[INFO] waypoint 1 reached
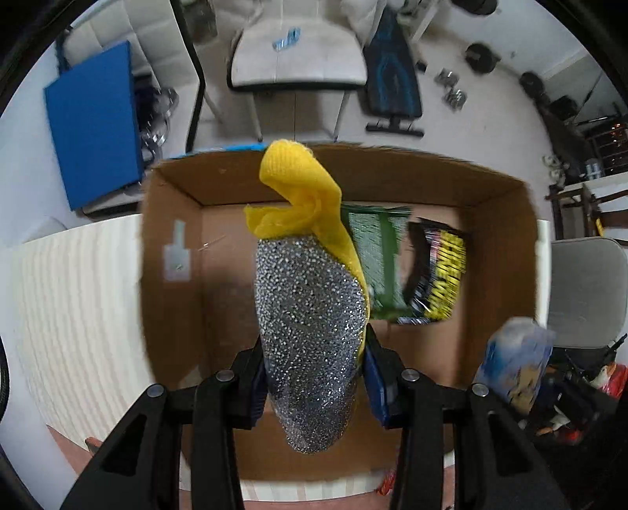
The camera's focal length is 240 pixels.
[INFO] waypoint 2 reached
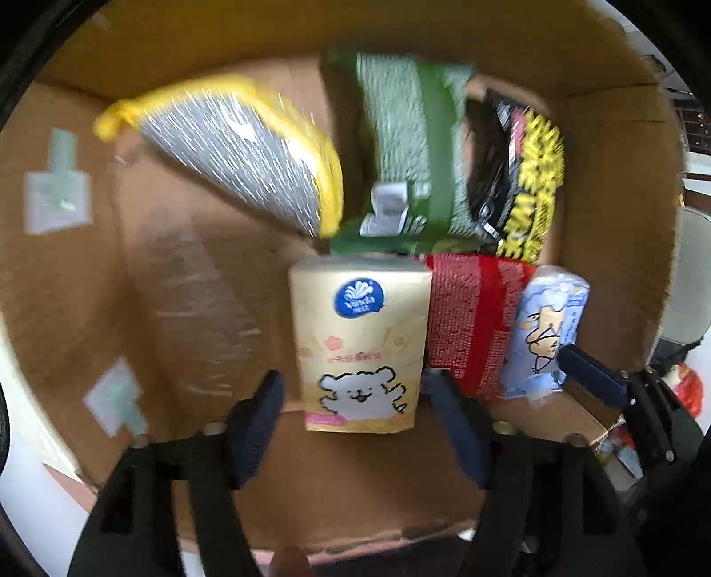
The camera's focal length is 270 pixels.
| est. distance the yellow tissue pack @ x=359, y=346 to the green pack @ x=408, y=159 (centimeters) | 9.2 |
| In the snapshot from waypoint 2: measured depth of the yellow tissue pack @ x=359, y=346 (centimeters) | 13.1 |
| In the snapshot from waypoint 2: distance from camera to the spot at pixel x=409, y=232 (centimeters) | 13.1 |
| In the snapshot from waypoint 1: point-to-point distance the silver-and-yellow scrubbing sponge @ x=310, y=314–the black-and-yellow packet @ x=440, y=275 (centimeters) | 18.8 |
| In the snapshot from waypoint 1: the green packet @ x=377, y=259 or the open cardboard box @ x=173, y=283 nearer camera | open cardboard box |
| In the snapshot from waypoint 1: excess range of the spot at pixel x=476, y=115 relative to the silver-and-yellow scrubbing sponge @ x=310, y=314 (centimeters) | 95.5 |
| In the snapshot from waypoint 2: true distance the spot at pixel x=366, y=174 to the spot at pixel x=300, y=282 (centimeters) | 6.2 |
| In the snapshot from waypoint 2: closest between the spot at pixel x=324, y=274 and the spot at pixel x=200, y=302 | spot at pixel x=324, y=274 |
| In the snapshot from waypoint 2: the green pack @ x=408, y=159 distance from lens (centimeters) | 11.3 |
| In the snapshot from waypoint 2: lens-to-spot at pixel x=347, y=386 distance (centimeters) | 13.9 |
